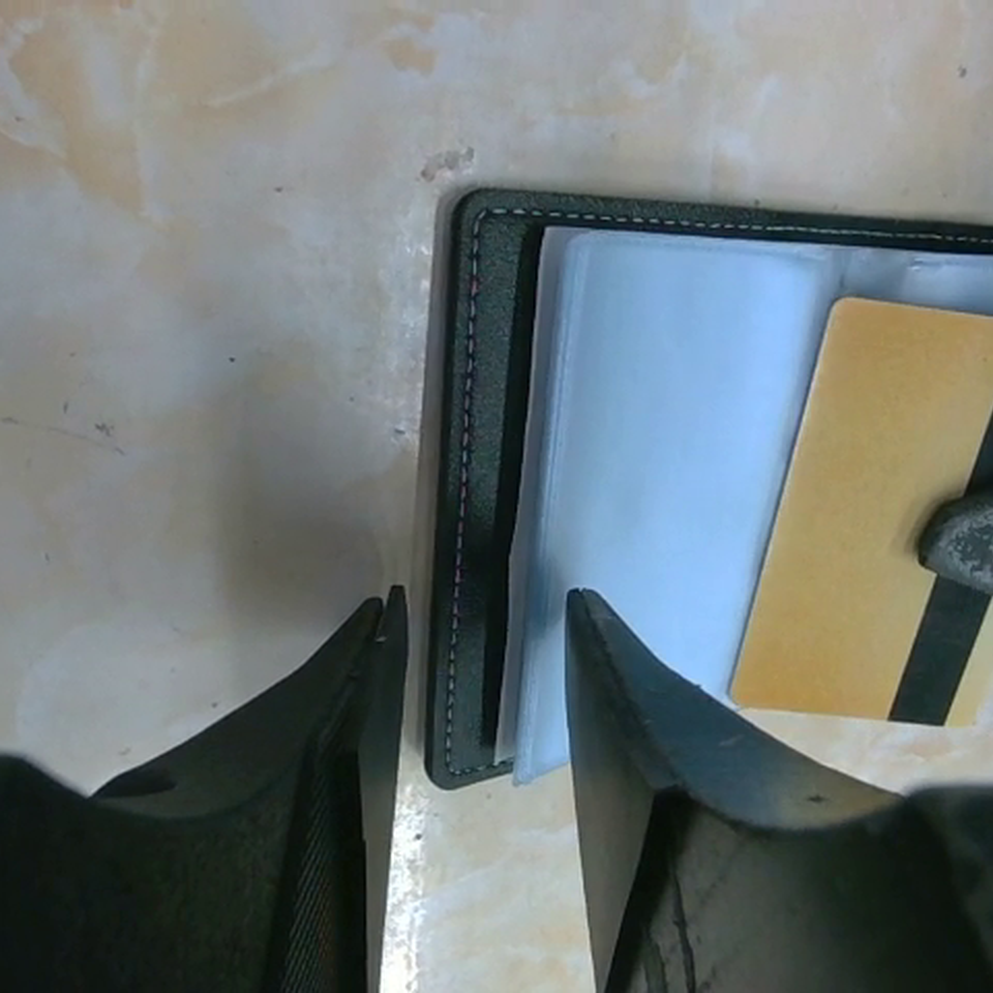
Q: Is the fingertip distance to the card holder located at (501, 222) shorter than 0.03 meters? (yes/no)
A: no
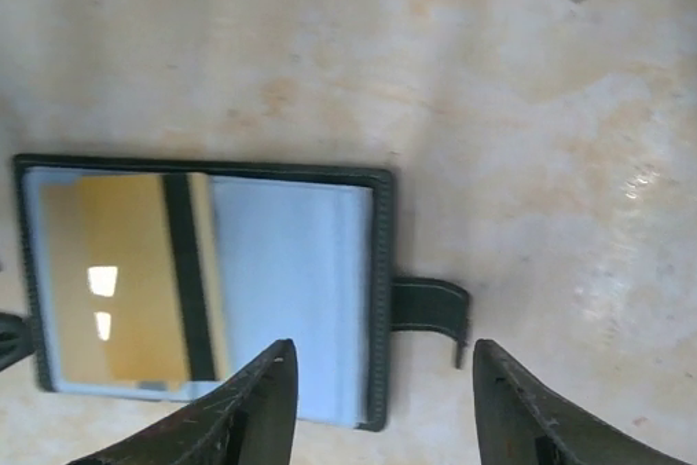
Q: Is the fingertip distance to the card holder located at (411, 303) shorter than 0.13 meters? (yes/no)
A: yes
